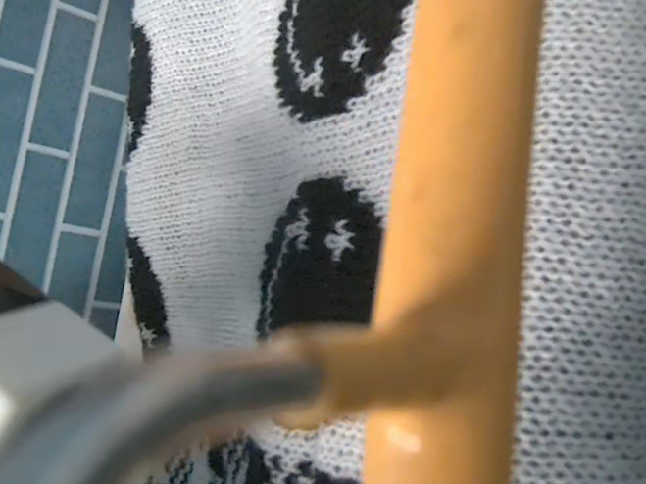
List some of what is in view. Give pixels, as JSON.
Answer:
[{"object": "orange hanger", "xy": [462, 107]}]

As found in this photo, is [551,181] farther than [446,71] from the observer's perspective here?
Yes

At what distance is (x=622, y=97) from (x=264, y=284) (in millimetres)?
136

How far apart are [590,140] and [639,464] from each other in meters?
0.066

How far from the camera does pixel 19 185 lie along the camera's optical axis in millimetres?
615

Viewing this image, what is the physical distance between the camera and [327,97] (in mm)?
220

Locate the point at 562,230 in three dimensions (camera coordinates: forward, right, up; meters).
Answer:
(0.142, 0.053, 0.003)

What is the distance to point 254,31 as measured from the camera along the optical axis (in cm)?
25.0

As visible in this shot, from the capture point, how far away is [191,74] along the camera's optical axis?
273mm

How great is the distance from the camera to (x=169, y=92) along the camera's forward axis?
0.283 m

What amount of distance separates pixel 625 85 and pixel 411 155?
0.373ft

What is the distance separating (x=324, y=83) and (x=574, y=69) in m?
0.097

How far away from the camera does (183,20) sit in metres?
0.275

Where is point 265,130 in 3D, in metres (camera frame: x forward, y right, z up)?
(0.243, -0.020, 0.038)

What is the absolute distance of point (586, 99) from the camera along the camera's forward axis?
0.142 meters

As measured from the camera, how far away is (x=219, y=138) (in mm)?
262

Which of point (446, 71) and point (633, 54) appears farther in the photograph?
point (633, 54)
